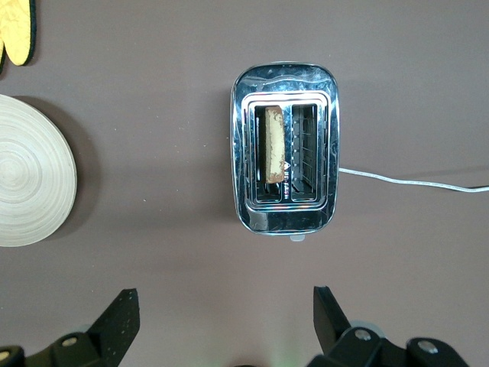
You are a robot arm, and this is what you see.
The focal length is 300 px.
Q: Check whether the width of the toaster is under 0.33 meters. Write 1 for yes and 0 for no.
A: 1
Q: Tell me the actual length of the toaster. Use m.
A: 0.247 meters
